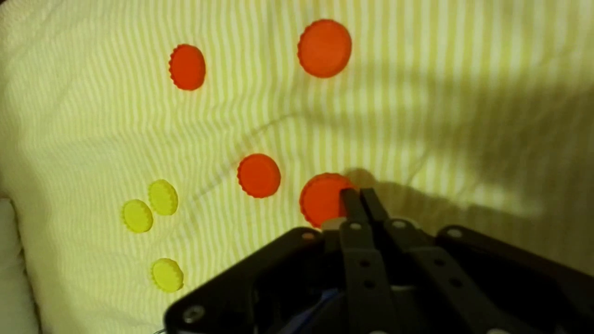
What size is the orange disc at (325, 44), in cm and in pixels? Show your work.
True size: about 3.3 cm
Endpoints: (315, 76), (333, 21)
Apparent size = sqrt((333 - 315)^2 + (76 - 21)^2) = 58 px
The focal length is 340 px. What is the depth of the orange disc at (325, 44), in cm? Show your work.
Distance = focal length * true size / apparent size = 340 * 3.3 / 58 = 19.3 cm
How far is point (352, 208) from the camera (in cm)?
14.5
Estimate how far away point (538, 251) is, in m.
0.169
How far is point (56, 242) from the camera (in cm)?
37.5
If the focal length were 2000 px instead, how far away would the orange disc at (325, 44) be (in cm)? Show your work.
Distance = focal length * true size / apparent size = 2000 * 3.3 / 58 = 113.8 cm
